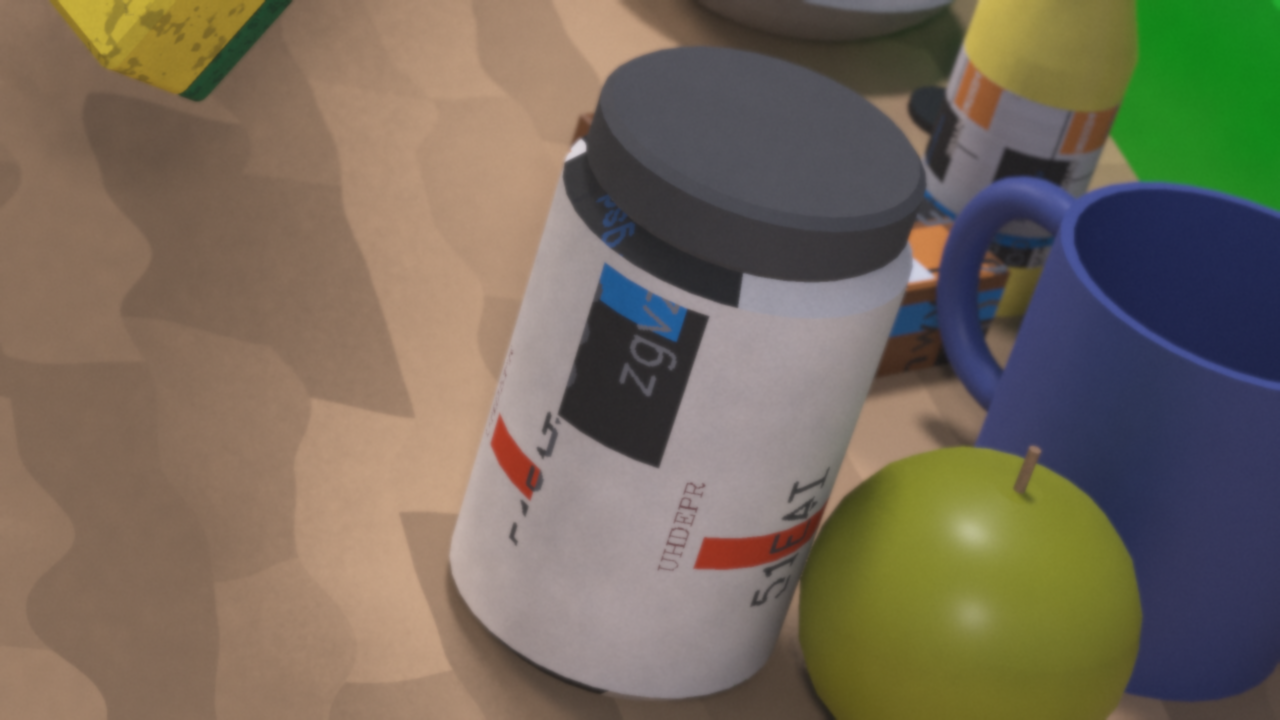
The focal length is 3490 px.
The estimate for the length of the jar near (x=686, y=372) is 13.4 centimeters.
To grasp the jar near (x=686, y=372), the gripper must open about 7.1 centimeters.
